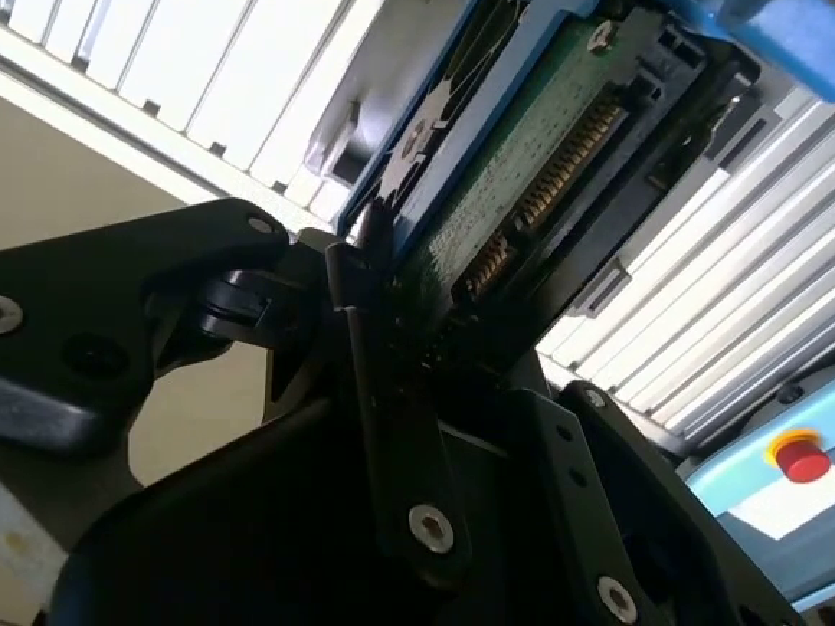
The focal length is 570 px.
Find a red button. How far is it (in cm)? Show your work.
Location: (802, 461)
Edges: (786, 477), (817, 446)
Size in pixels = √((817 − 786)² + (477 − 446)²) = 44 px
True size ≈ 2.8 cm
Depth = focal length × true size ÷ size in pixels = 570 × 2.8 ÷ 44 = 36.3 cm
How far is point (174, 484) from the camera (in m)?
0.066
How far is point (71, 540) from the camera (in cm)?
5.8
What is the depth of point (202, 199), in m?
0.339
